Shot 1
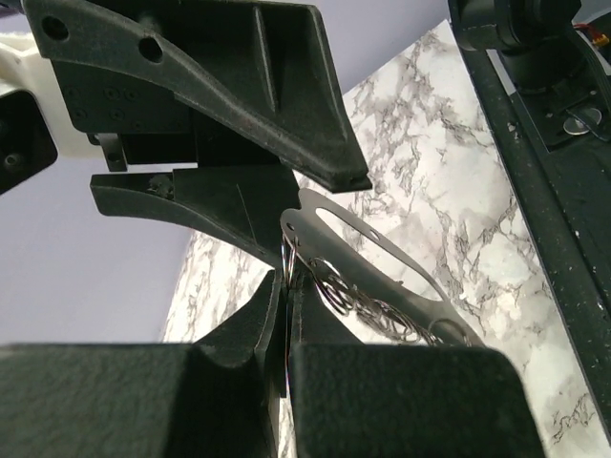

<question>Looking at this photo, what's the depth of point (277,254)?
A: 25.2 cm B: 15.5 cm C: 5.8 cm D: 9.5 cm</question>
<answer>B</answer>
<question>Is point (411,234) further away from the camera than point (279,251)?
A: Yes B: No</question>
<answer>A</answer>
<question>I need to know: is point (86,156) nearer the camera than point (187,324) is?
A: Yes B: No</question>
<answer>A</answer>
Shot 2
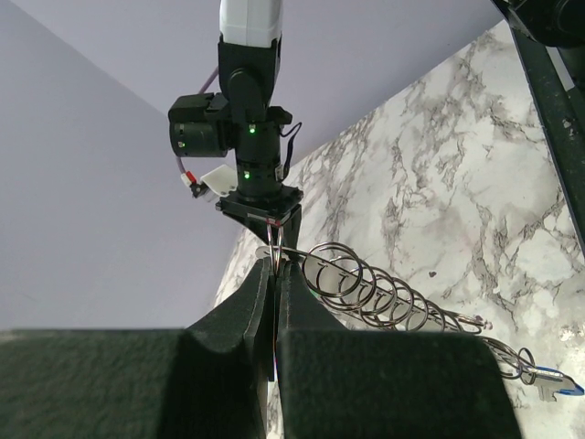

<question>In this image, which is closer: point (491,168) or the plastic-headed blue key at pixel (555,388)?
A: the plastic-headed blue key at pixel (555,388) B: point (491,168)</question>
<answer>A</answer>
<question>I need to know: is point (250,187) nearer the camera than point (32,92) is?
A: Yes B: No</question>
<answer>A</answer>
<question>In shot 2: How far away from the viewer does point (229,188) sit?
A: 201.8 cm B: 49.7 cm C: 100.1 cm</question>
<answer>B</answer>
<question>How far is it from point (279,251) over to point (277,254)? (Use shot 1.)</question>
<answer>0.2 cm.</answer>
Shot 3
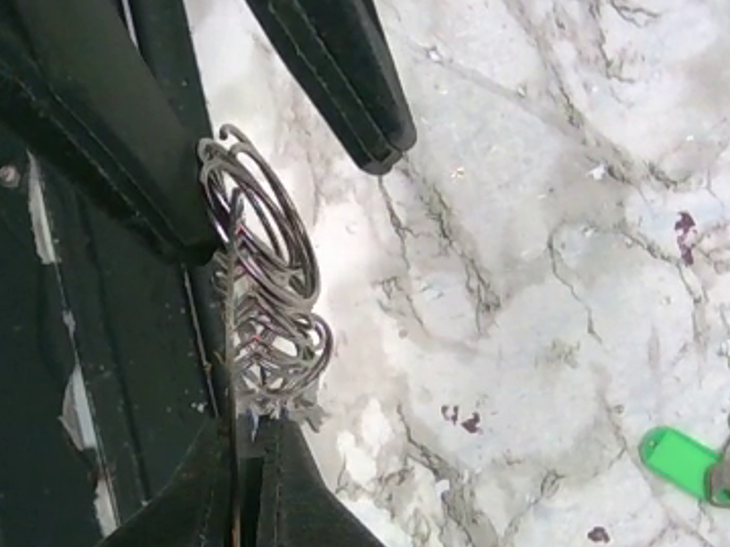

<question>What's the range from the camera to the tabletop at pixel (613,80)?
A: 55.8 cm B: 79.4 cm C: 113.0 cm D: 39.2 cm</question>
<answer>D</answer>
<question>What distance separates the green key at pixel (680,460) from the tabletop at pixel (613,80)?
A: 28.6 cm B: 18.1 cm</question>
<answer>B</answer>
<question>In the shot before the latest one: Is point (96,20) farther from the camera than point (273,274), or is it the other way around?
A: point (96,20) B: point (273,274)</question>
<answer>A</answer>
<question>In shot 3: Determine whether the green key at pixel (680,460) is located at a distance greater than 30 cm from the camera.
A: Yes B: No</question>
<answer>A</answer>
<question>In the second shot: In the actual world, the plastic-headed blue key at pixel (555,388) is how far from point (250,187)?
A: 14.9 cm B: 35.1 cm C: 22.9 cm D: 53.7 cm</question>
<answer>B</answer>
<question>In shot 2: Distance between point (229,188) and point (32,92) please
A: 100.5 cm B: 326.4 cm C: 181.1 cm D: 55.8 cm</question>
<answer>D</answer>
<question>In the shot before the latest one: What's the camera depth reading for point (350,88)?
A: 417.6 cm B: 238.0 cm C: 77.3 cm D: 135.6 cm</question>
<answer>C</answer>
